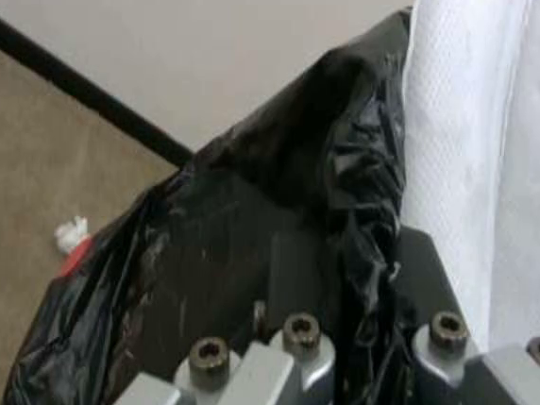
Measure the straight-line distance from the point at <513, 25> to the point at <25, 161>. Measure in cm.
90.9
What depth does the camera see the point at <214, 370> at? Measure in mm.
85
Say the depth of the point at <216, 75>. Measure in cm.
110.4
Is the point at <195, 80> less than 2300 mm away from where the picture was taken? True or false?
True.
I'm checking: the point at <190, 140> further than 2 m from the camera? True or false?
False.
